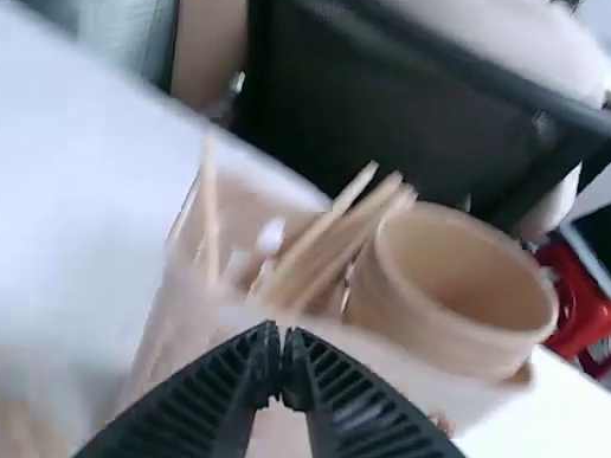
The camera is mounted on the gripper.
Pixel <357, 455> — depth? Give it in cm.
8.8 cm

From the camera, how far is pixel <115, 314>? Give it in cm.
37.1 cm

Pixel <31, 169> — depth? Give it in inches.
17.4 in

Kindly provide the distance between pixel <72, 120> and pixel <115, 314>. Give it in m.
0.227 m

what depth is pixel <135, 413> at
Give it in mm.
95 mm

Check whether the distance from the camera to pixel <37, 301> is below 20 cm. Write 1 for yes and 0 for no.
0

